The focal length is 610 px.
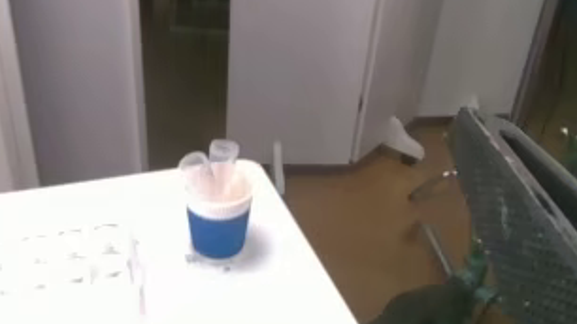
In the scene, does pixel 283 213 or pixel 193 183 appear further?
pixel 283 213

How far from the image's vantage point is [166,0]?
3058mm

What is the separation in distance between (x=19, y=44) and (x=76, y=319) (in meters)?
0.98

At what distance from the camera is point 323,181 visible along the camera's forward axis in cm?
198.8

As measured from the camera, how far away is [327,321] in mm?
624

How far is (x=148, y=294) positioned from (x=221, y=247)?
9.1cm

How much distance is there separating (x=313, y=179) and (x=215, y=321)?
1397mm

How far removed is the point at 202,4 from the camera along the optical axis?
10.226 feet

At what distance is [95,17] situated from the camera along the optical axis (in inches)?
49.24

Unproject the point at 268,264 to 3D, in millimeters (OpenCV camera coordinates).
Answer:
(-24, 112, 681)

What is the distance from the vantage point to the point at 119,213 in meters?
0.73

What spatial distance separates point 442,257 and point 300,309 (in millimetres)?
1073

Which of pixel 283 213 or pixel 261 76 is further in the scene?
pixel 261 76

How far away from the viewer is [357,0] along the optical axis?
1.69 m

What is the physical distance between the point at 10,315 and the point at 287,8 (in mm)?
1276

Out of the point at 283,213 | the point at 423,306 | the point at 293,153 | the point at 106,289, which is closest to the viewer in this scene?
the point at 106,289

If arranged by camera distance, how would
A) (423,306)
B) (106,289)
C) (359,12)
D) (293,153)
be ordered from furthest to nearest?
(293,153)
(359,12)
(423,306)
(106,289)

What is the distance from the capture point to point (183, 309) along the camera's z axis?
614 mm

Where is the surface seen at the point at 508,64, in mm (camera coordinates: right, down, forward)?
(723, -330, 2237)

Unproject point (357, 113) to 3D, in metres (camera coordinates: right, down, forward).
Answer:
(0.196, -0.145, 1.907)

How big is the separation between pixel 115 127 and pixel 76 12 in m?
0.28

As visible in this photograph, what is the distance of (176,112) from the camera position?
7.606 feet

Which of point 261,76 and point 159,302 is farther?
point 261,76
